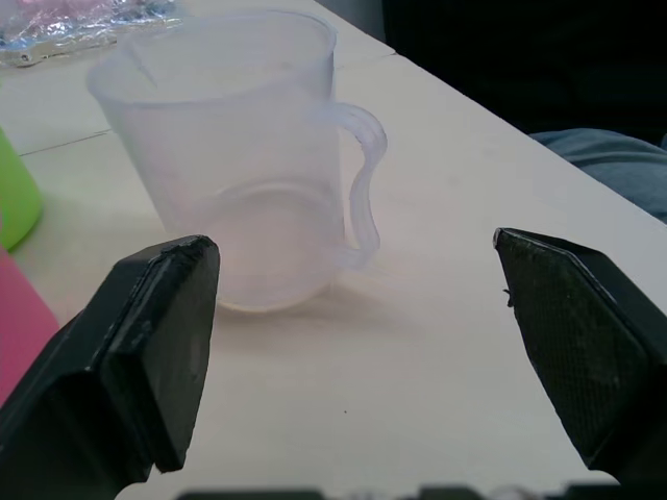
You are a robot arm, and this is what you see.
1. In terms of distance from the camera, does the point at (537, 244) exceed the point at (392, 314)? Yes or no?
No.
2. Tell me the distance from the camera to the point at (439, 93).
Roughly 36.3 cm.
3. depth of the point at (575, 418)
Roughly 6.9 cm.
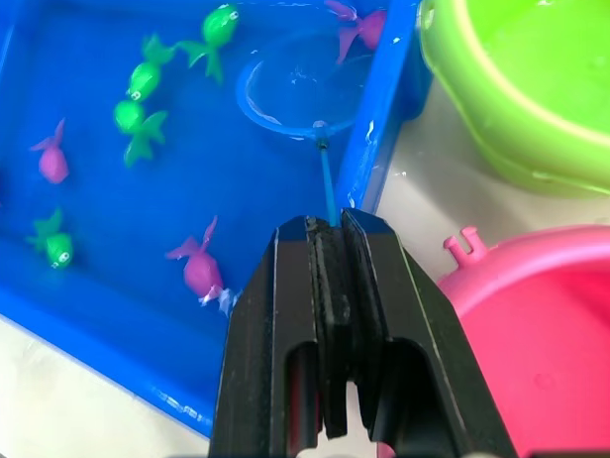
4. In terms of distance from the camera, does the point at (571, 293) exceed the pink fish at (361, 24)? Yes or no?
No.
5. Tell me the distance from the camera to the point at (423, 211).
Roughly 18.3 cm.
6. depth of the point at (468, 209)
Roughly 17.7 cm.
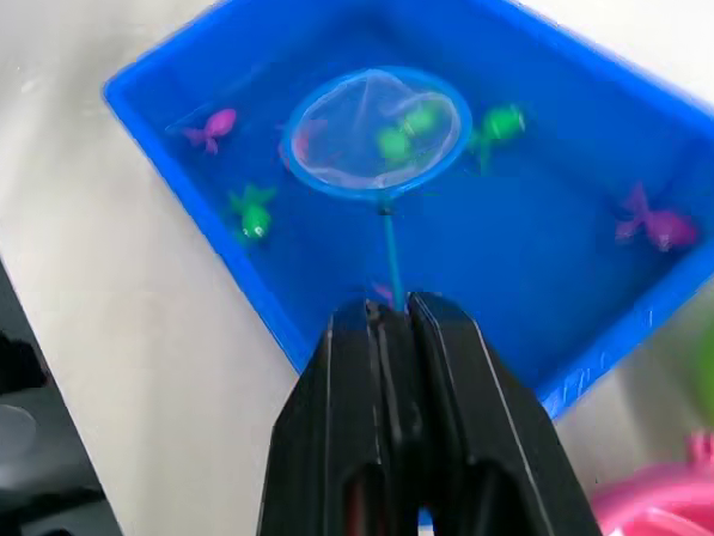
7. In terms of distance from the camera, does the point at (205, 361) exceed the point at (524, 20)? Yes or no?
Yes.
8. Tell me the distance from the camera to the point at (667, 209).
Roughly 22.0 cm.
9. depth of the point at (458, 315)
Roughly 7.4 cm.
